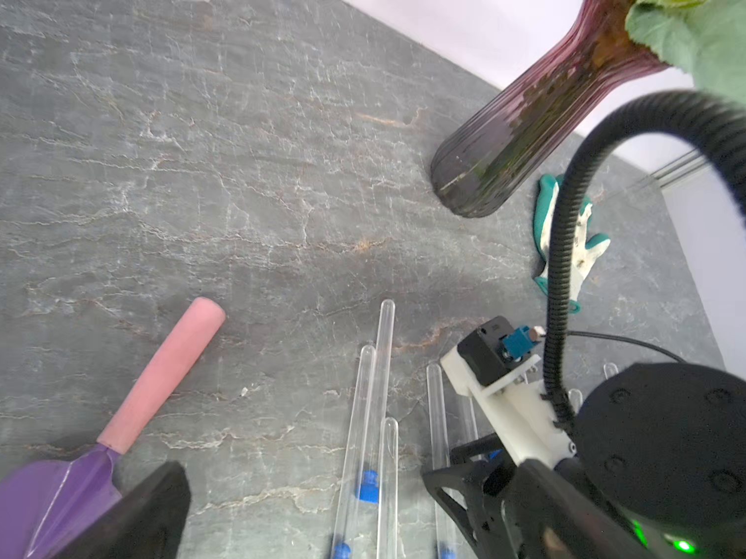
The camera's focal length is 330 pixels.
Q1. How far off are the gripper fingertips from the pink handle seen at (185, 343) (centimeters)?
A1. 16.7 cm

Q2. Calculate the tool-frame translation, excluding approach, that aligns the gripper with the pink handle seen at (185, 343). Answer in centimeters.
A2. left: 10.5 cm, down: 4.1 cm

